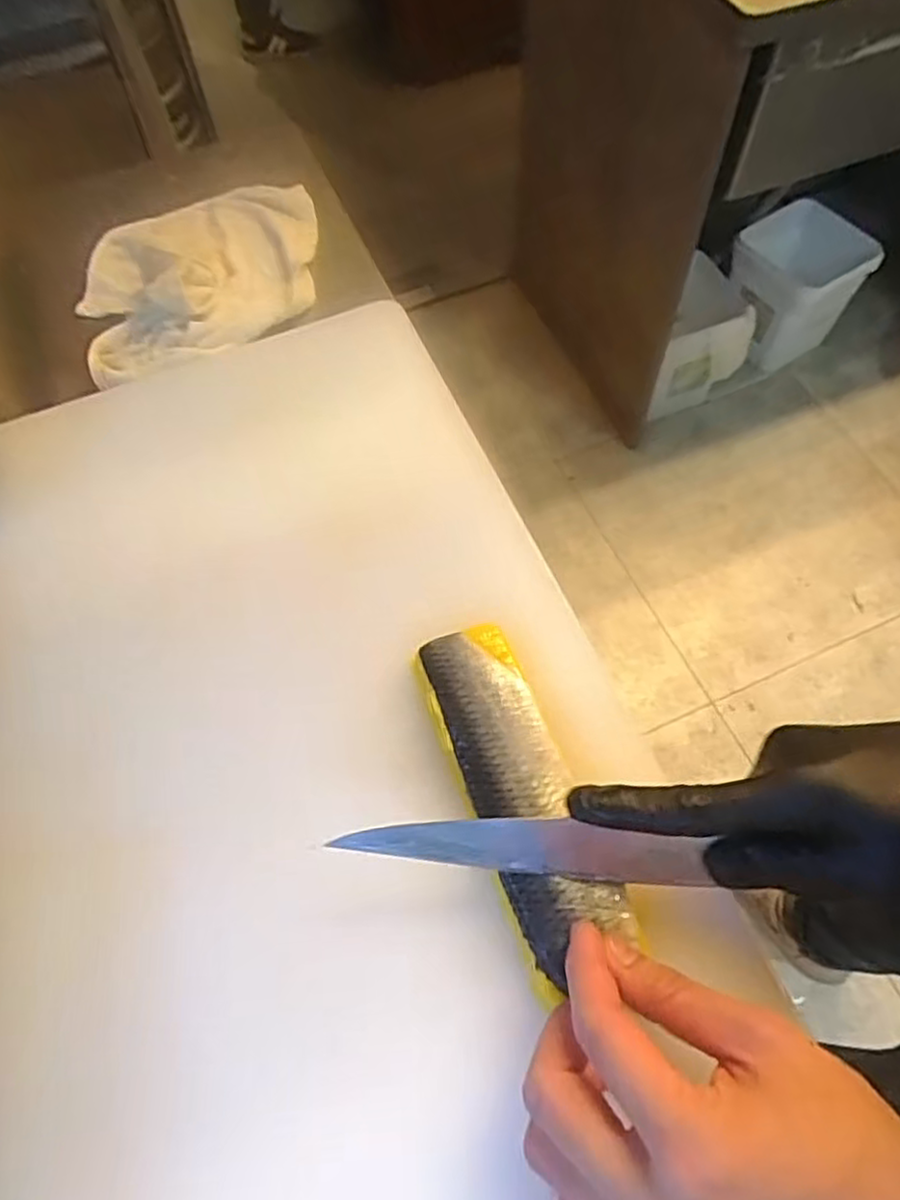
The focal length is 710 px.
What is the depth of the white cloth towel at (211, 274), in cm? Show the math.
Edges: (74, 312), (318, 232)
True size ≈ 18.8 cm
Size in the image = √((318 − 74)² + (312 − 232)²) = 257 px
Distance = focal length × true size ÷ size in the image = 710 × 18.8 ÷ 257 = 51.9 cm
